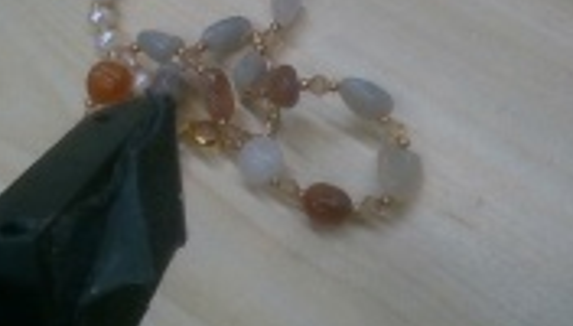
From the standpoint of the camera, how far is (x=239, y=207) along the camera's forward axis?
14.3 centimetres

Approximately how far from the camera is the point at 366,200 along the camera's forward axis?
137 mm

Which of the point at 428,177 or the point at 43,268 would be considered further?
the point at 428,177

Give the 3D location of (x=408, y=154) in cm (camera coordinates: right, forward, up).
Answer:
(2.4, 13.8, 0.2)

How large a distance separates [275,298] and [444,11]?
0.229 feet

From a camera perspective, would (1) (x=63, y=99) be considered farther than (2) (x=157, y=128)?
Yes

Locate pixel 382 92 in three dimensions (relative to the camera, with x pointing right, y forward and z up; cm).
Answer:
(2.0, 14.2, 1.4)

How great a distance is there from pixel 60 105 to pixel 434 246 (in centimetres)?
8.7

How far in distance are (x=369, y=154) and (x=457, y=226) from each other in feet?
0.074

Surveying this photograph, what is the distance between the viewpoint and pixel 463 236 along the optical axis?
13.1 cm

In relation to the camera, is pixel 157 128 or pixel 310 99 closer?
pixel 157 128

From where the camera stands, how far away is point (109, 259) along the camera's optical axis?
0.259 ft

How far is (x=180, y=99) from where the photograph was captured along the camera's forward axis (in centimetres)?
15.1

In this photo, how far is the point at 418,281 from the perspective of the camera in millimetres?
130

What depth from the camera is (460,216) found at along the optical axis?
5.21 inches

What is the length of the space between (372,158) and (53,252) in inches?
3.25

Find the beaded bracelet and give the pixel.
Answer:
(242, 86)

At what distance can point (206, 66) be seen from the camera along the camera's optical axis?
15.4 centimetres
